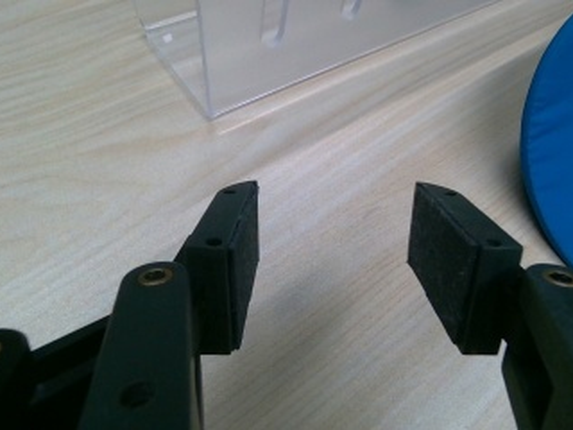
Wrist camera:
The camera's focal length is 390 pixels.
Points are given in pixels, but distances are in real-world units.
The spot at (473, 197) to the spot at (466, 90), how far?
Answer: The estimated distance from the spot at (466, 90) to the spot at (473, 197) is 68 mm.
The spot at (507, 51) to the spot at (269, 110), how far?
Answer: The estimated distance from the spot at (269, 110) to the spot at (507, 51) is 147 mm.
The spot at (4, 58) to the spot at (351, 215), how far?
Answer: The estimated distance from the spot at (351, 215) to the spot at (4, 58) is 170 mm.
